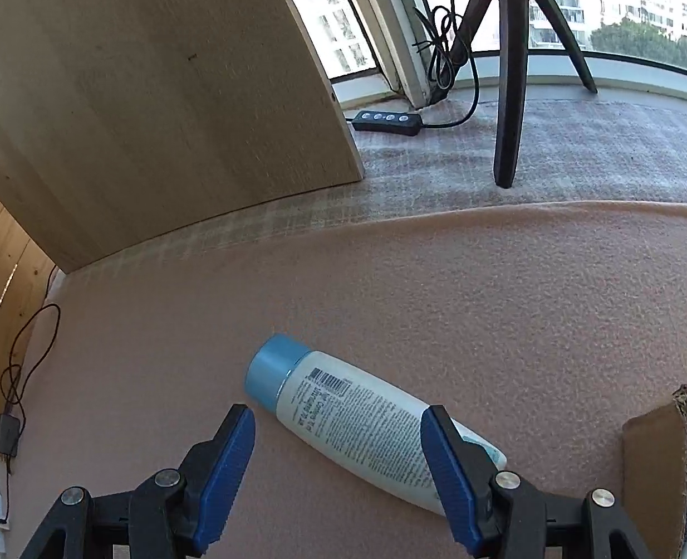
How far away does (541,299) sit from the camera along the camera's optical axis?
17.2 cm

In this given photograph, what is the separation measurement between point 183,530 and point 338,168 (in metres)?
0.26

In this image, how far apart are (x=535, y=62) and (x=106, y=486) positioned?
1.945 feet

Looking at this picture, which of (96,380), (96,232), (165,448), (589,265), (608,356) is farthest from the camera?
(96,232)

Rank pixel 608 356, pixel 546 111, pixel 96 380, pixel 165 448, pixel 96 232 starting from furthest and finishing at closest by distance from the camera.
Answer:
1. pixel 96 232
2. pixel 96 380
3. pixel 546 111
4. pixel 165 448
5. pixel 608 356

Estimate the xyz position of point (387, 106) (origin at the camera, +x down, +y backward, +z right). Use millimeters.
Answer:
(-182, -325, 46)

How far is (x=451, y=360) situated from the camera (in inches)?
6.86

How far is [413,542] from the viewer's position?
13.0 centimetres

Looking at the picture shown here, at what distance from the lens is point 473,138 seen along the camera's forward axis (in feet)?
0.85

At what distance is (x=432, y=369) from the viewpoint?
0.577 feet

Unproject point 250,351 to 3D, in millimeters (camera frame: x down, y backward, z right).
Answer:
(49, -226, -64)

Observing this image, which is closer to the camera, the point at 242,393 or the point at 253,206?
the point at 242,393

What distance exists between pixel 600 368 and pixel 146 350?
0.34m

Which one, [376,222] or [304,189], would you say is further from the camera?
[304,189]

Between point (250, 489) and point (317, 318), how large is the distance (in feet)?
0.38

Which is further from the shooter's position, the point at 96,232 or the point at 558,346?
the point at 96,232

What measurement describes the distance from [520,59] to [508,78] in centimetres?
1.8

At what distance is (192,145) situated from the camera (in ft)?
0.88

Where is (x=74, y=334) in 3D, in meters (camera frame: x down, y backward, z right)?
(0.061, -0.355, -0.362)

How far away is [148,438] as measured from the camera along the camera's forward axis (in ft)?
0.72

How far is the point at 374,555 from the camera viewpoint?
0.13m

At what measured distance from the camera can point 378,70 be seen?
330 mm

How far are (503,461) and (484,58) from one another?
373mm
